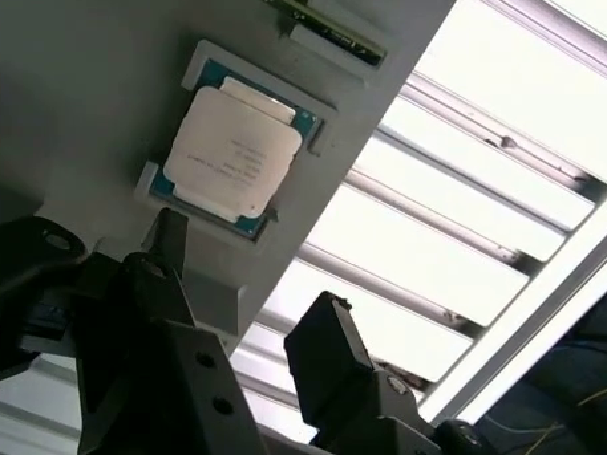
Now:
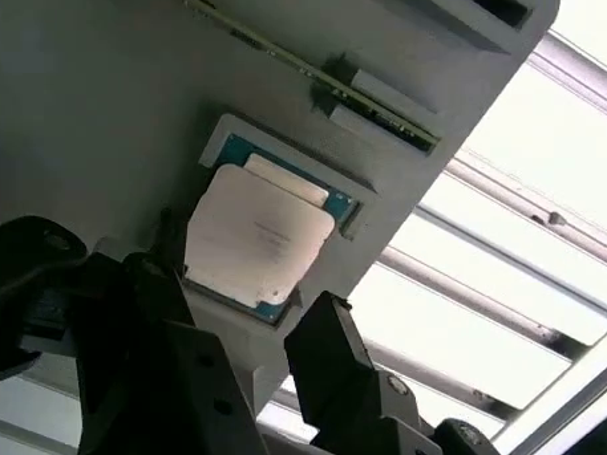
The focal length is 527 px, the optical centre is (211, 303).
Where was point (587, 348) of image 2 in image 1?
[542, 264]
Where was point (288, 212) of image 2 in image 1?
[261, 130]
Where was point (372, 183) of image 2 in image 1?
[333, 101]
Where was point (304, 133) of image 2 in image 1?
[274, 60]
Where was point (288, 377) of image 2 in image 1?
[271, 298]
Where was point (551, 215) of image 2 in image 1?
[503, 139]
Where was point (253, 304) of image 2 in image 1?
[233, 219]
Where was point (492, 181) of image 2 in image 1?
[445, 104]
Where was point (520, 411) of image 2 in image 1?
[485, 329]
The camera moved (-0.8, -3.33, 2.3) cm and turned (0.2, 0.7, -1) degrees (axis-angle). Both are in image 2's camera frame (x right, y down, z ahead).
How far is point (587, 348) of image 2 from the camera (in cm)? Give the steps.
Same point in image 1: (542, 264)
Lens distortion: small
Without the rotation = (542, 264) rotated by (-0.2, -0.7, 1) degrees = (534, 272)
Disparity in y = 272 - 348 = -76 px
Pixels from centre = 272 - 303 = -31 px
Depth = (focal length · move down - pixels from centre · move ahead) / disparity = (527 · (-3.33) - (-31) · 2.3) / (-76) = (-1754.91 - (-71.3)) / (-76) = -1683.61 / (-76) = 22.2 cm
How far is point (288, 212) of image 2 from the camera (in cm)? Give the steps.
Same point in image 1: (261, 130)
Lens distortion: small
Without the rotation = (261, 130) rotated by (-0.2, -0.7, 1) degrees = (257, 133)
Disparity in y = 133 - 212 = -79 px
Pixels from centre = 133 - 303 = -170 px
Depth = (focal length · move down - pixels from centre · move ahead) / disparity = (527 · (-3.33) - (-170) · 2.3) / (-79) = (-1754.91 - (-391)) / (-79) = -1363.91 / (-79) = 17.3 cm
